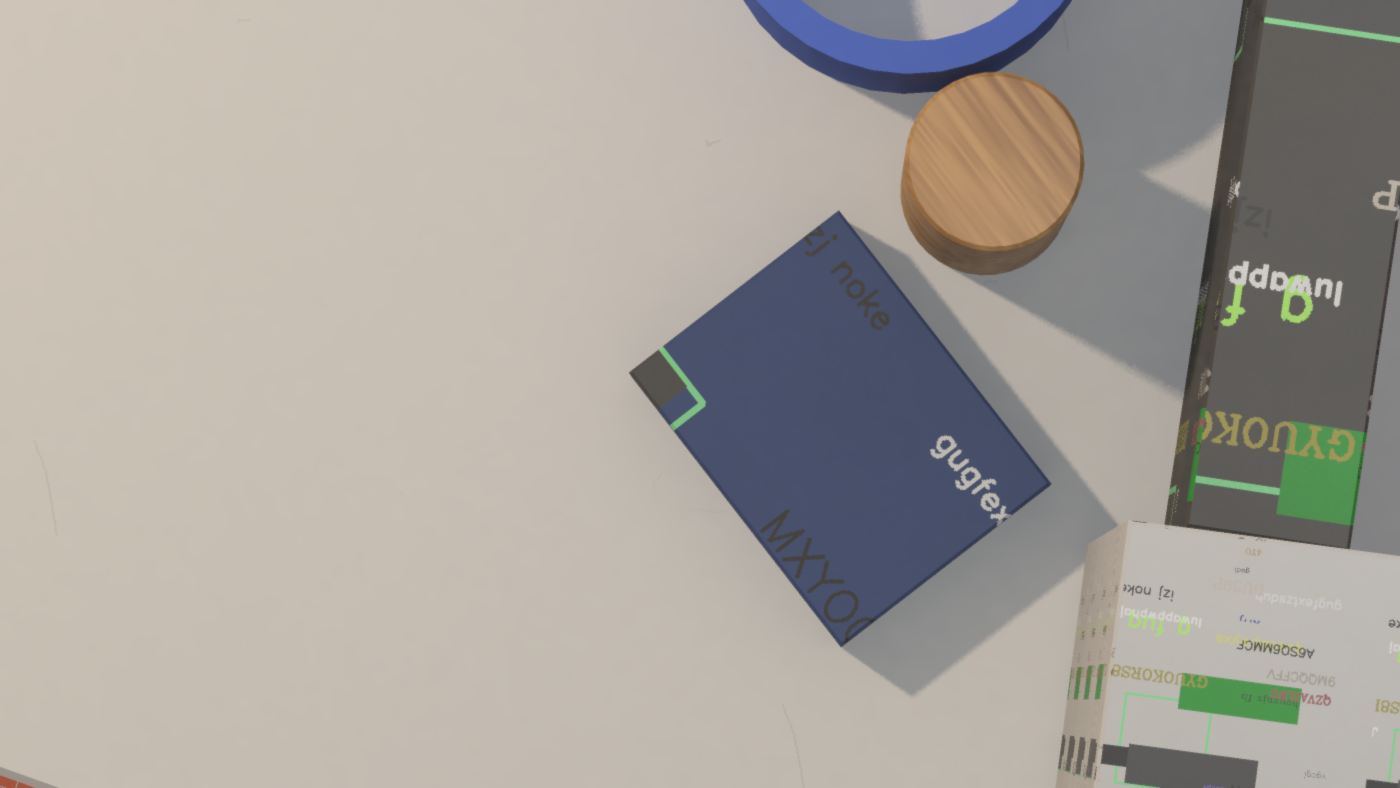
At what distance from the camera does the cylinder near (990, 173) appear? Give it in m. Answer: That's 1.40 metres.
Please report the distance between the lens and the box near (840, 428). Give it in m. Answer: Approximately 1.46 metres.
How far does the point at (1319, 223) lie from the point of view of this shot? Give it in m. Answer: Looks like 1.39 metres.
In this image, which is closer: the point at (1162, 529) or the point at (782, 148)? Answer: I'd say the point at (1162, 529).
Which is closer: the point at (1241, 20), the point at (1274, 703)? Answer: It's the point at (1274, 703).
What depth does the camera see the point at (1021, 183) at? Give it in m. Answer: I'd estimate 1.40 metres.
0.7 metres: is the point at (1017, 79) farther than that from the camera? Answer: yes
